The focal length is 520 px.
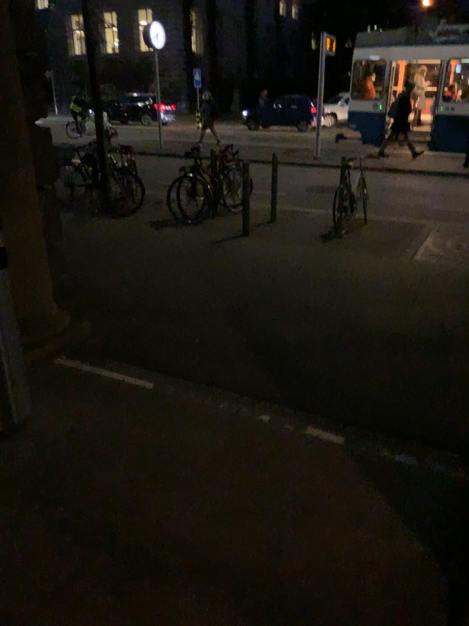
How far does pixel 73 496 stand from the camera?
2.04m

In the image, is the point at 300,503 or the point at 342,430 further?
the point at 342,430

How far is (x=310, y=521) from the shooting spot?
193cm

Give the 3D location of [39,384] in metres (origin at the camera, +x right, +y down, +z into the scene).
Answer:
(-1.07, 0.43, 2.84)

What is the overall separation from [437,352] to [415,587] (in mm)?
2230

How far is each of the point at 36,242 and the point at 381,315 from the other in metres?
2.70

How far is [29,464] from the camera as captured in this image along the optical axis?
221 centimetres

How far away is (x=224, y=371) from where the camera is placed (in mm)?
3326

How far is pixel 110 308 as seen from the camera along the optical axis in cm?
428

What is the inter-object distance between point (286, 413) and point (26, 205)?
6.10ft

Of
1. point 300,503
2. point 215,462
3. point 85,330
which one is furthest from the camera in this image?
point 85,330

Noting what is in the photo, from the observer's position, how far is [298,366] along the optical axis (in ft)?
11.1

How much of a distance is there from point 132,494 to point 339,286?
3.31m

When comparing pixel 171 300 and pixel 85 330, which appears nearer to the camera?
pixel 85 330

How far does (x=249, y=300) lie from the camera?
4508mm

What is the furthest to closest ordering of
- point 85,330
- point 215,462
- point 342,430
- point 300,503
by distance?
point 85,330 → point 342,430 → point 215,462 → point 300,503

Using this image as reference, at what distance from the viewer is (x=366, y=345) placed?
3.72 meters

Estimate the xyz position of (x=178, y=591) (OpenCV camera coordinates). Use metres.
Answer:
(-0.18, 0.91, 1.65)

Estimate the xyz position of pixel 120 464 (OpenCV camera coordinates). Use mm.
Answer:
(-490, 681, 2225)

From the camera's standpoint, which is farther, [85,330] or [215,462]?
[85,330]

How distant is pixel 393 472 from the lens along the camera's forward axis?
7.21ft

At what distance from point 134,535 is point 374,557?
84cm

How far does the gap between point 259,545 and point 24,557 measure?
2.65 ft
